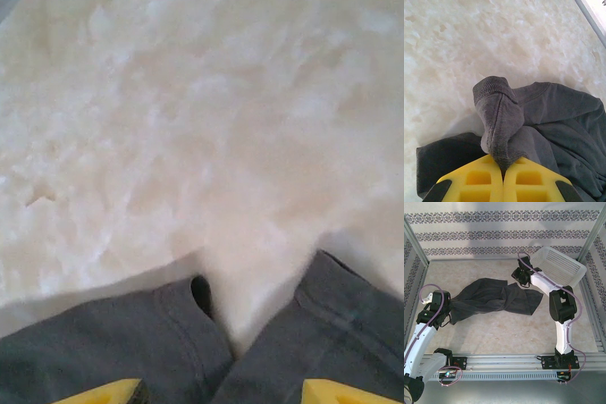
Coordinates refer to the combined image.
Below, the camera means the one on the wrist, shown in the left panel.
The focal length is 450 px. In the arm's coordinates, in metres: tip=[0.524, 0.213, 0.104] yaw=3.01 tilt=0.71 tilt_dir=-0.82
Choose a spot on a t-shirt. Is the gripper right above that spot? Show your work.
T-shirt: at (75, 353)
Spot straight below the gripper: (349, 323)
Error right in the picture ≈ -0.137 m
Error up in the picture ≈ -0.030 m
Picture right, in the arm's axes = (cos(yaw), sin(yaw)) = (cos(3.01), sin(3.01)) = (-0.991, 0.131)
Picture up, in the arm's axes = (-sin(yaw), cos(yaw)) = (-0.131, -0.991)
Move = error right * picture right + error up * picture up = -0.137 * (-0.991, 0.131) + (-0.030) * (-0.131, -0.991) = (0.140, 0.012) m
New position = tip + move = (0.524, 0.213) + (0.140, 0.012) = (0.664, 0.225) m
Distance to move = sqrt(0.140^2 + 0.012^2) = 0.141 m
Lined up (within 0.02 m)? 0.141 >= 0.02, so no
